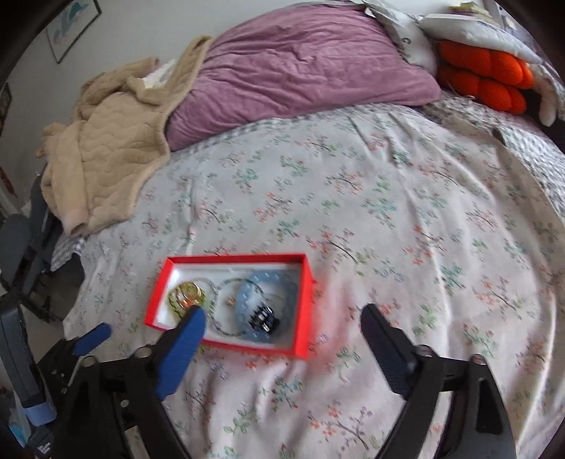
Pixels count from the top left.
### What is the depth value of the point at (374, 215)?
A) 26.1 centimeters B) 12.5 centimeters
A

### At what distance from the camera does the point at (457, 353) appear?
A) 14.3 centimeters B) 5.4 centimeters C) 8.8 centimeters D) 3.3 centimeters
A

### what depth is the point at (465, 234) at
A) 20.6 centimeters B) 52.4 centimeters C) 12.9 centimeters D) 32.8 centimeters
A

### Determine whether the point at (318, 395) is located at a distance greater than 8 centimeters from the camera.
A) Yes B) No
A

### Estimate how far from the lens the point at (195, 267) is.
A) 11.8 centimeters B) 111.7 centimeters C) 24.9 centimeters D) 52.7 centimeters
C

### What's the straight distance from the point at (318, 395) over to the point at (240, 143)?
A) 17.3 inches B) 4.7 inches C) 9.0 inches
A

